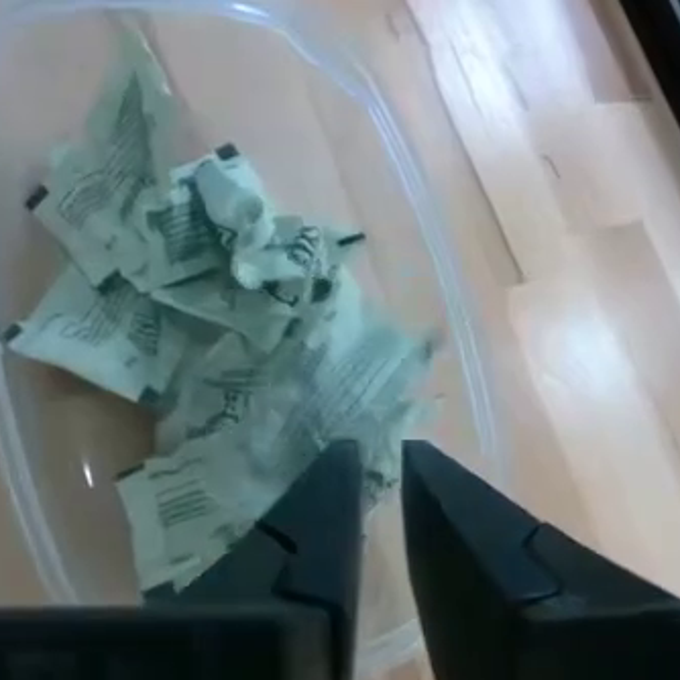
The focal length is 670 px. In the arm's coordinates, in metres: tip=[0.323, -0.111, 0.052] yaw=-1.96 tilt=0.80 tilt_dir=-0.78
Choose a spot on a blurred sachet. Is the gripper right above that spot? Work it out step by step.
Blurred sachet: at (367, 377)
Where the gripper would land: (277, 523)
Error right in the image ~ 0.006 m
Error up in the image ~ 0.026 m
Image right, in the arm's axes = (cos(yaw), sin(yaw)) = (cos(-1.96), sin(-1.96)) = (-0.379, -0.925)
Image up, in the arm's axes = (-sin(yaw), cos(yaw)) = (0.925, -0.379)
Move = error right * image right + error up * image up = 0.006 * (-0.379, -0.925) + 0.026 * (0.925, -0.379) = (0.022, -0.015) m
Target = tip + move = (0.323, -0.111) + (0.022, -0.015) = (0.345, -0.126) m
Length of the move = sqrt(0.022**2 + (-0.015)**2) = 0.027 m
Lined up (within 0.02 m)? 0.027 >= 0.02, so no
